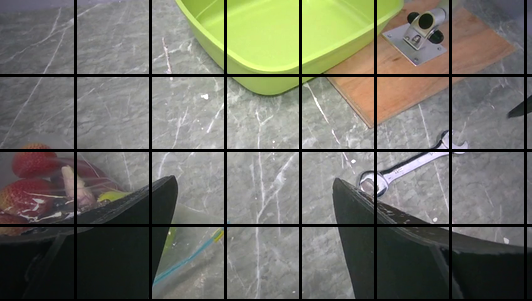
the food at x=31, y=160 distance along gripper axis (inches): 3
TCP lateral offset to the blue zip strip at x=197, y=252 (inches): 3 left
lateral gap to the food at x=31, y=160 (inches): 9 left
